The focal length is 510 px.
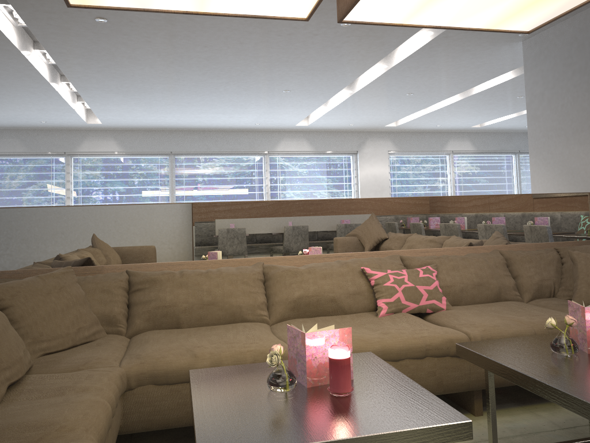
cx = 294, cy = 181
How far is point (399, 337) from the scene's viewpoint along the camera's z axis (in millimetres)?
2192

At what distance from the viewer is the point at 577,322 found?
1.77m

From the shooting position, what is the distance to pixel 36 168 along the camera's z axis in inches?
345

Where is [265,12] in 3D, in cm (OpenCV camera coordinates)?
(-14, -82, 247)

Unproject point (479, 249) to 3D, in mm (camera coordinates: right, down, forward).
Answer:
(1162, 430, 3217)

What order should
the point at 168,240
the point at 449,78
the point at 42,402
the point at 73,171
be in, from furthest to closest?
the point at 73,171 > the point at 449,78 > the point at 168,240 > the point at 42,402

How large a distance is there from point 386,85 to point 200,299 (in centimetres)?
461

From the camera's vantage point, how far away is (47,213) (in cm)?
266

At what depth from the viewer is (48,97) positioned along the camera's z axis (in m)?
6.45

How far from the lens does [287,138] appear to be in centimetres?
965

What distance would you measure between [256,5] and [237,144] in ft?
23.3

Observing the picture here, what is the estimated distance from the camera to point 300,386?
1.52 metres

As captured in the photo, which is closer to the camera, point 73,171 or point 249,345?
point 249,345

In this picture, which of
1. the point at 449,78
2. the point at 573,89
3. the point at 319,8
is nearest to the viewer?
the point at 319,8

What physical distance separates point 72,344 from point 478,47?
4443 mm

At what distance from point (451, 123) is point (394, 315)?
7513 mm

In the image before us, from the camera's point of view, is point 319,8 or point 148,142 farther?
point 148,142

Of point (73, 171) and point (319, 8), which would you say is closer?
point (319, 8)

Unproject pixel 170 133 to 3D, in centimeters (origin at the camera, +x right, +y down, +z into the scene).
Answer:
(-224, -86, 916)

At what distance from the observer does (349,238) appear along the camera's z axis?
303 centimetres

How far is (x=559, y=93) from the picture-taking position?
174 inches

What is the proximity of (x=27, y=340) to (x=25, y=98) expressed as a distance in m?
5.38

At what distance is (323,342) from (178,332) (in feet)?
3.41
